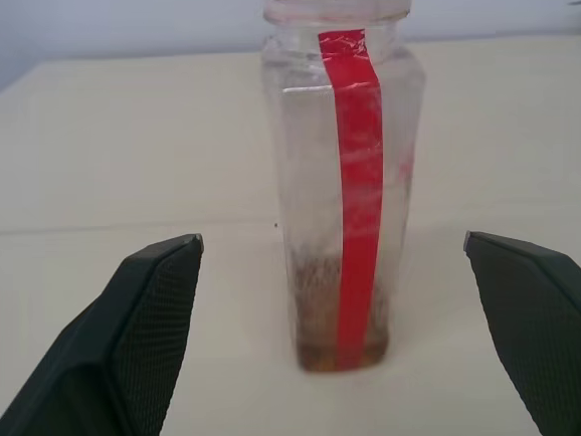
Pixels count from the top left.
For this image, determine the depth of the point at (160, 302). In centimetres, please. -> 7.3 centimeters
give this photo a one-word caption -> container
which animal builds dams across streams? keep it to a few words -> the beaver
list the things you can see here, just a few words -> clear container, red strip, two dark gripper fingers, pale surface
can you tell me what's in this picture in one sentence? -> a clear container with a red stripe down its side stands on a pale surface between two dark gripper fingers.
